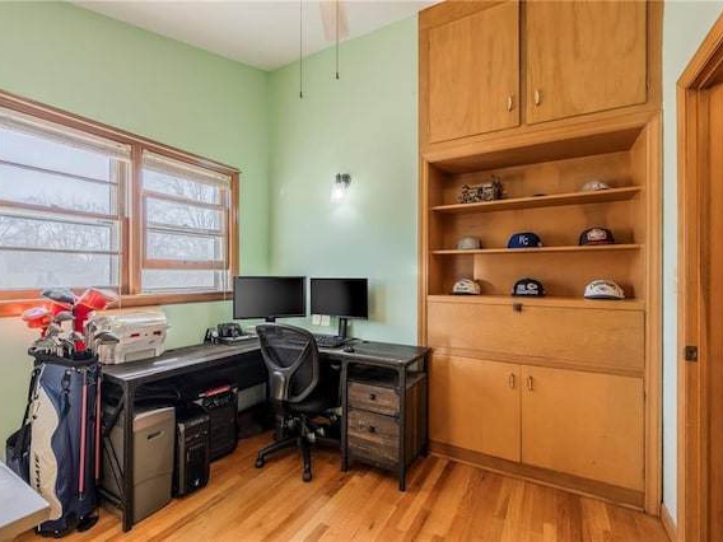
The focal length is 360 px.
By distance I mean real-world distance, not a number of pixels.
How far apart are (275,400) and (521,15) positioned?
2.94 m

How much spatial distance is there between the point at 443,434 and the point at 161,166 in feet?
9.39

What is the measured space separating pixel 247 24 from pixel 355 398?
282 cm

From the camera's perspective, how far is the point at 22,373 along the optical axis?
196 cm

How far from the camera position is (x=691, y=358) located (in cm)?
164

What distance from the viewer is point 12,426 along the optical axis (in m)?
1.94

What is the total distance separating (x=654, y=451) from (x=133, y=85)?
12.8 ft

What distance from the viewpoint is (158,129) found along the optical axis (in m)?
2.59

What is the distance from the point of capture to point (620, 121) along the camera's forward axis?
6.81 feet

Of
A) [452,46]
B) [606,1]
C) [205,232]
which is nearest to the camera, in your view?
[606,1]

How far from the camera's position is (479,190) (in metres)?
2.61

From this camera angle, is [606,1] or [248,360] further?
[248,360]

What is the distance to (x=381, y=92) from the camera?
2.90 m

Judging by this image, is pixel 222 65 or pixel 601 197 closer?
pixel 601 197

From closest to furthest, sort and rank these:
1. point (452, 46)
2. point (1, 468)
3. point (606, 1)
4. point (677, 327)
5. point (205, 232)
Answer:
point (1, 468)
point (677, 327)
point (606, 1)
point (452, 46)
point (205, 232)

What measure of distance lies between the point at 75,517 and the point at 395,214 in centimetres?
264

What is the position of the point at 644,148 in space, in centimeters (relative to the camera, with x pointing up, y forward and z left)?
(69, 209, -159)

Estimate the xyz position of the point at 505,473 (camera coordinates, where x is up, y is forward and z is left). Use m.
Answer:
(-1.33, 2.39, -0.94)

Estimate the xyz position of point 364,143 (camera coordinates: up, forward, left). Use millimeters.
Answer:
(1055, 2979, -22)

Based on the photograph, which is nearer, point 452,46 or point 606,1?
point 606,1

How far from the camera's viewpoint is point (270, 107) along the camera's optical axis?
136 inches

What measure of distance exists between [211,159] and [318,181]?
91 cm

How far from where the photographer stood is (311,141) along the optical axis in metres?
3.24
